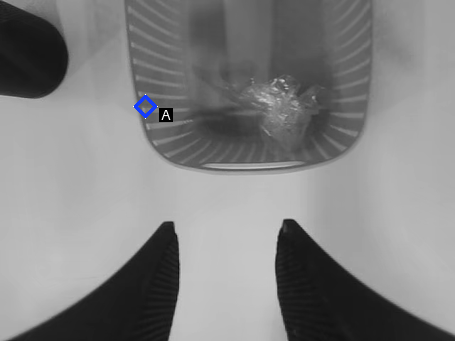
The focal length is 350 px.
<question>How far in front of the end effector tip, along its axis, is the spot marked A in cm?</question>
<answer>13.9</answer>
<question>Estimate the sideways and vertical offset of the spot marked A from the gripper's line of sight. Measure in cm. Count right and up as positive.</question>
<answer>-5.4, 0.4</answer>
